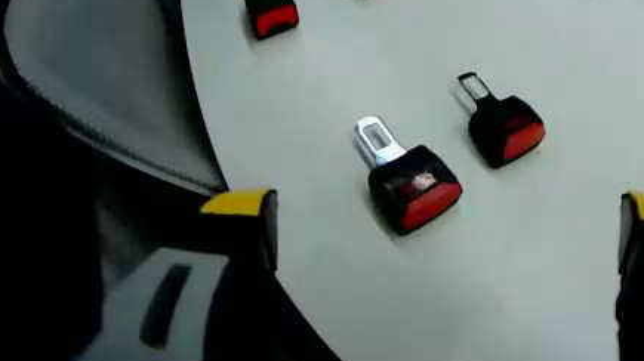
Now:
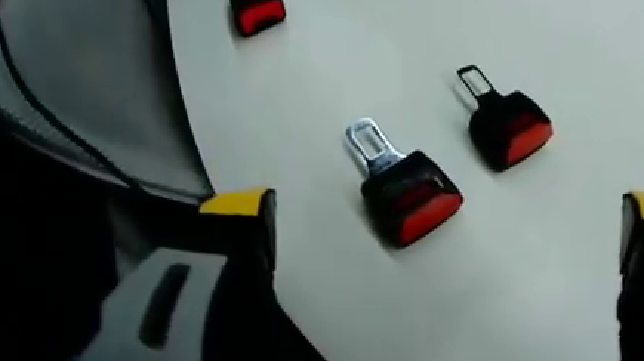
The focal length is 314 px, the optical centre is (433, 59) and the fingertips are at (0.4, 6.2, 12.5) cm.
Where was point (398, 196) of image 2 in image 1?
[402, 186]
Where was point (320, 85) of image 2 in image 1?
[330, 86]
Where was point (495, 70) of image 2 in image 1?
[493, 77]
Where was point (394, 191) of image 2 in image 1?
[398, 182]
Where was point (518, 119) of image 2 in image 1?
[514, 120]
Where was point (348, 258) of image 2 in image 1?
[351, 247]
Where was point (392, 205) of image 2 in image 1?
[396, 195]
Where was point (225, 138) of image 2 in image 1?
[238, 134]
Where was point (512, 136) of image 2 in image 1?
[509, 135]
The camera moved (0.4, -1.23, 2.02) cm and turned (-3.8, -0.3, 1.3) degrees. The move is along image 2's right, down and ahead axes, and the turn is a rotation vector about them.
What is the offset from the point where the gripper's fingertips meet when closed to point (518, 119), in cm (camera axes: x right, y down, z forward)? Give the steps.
Match in image 1: (514, 120)
Lens distortion: small
Corrected for the turn = (514, 120) rotated by (3.8, 0.3, -1.3) degrees = (516, 97)
Parallax in y = 97 - 119 = -22 px
Pixels from centre = 97 - 59 = 38 px
Depth = (focal length * move down - pixels from centre * move ahead) / parallax = (314 * (-1.23) - 38 * 2.02) / (-22) = (-386.22 - 76.76) / (-22) = -462.98 / (-22) = 21.0 cm
Right of the camera: about 5.9 cm
Down from the camera: about 4.2 cm
Offset = (right, down, depth) - fingertips = (5.9, 4.2, 21.0) - (0.4, 6.2, 12.5) = (5.5, -2.0, 8.5) cm
Would closing now pinch that exact spot? no
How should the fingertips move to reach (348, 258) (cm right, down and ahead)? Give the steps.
Match in image 1: (351, 247)
Lens distortion: too large to triangulate
Depth by eye: about 15.7 cm
Right of the camera: about -5.1 cm
Down from the camera: about 12.1 cm
Offset = (right, down, depth) - fingertips = (-5.1, 12.1, 15.7) - (0.4, 6.2, 12.5) = (-5.5, 5.9, 3.2) cm
Would closing now pinch that exact spot? no
